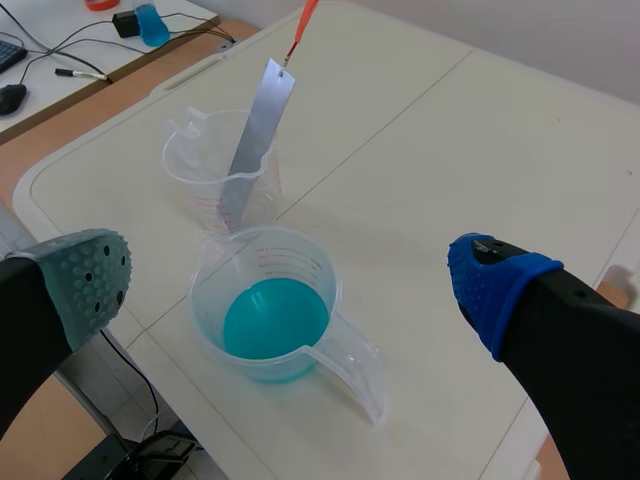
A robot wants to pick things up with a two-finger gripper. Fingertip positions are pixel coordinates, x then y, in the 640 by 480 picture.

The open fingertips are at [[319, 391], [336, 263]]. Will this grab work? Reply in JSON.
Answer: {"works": true}

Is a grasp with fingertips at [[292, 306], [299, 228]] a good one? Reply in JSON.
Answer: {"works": true}

